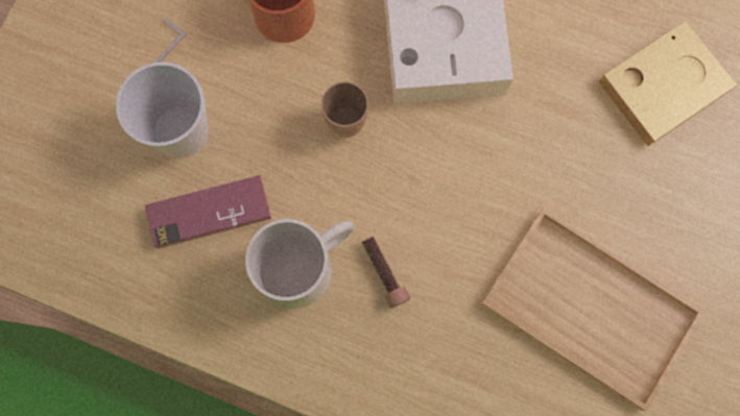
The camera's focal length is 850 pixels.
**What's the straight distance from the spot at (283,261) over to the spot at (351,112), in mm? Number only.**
181

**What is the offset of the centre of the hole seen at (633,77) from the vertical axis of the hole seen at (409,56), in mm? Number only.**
248

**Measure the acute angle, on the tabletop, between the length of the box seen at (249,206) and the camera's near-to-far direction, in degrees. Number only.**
73

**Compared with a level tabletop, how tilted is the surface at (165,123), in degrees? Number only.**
0

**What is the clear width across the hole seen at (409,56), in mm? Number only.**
20

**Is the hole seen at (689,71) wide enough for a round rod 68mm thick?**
No

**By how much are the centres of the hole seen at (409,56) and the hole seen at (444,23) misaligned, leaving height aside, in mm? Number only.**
54

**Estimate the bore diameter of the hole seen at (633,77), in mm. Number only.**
24

